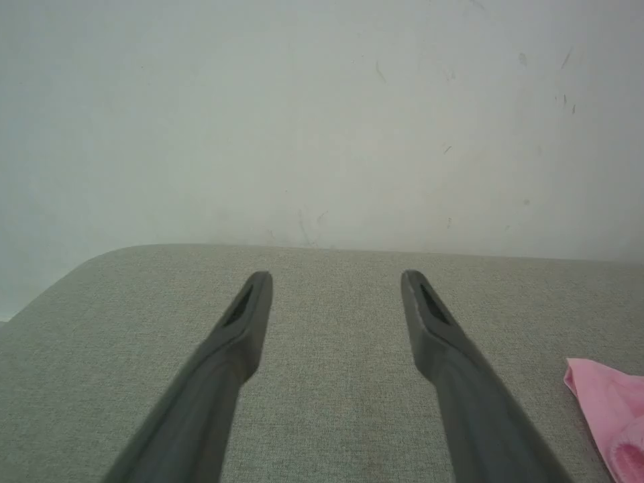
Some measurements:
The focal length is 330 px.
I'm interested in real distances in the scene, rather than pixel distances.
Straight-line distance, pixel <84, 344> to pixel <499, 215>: 601 mm.
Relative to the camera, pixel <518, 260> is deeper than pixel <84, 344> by 118 mm.
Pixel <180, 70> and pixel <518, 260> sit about 562 mm from each other.
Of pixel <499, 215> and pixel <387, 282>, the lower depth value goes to pixel <387, 282>.
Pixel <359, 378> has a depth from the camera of 259 mm.
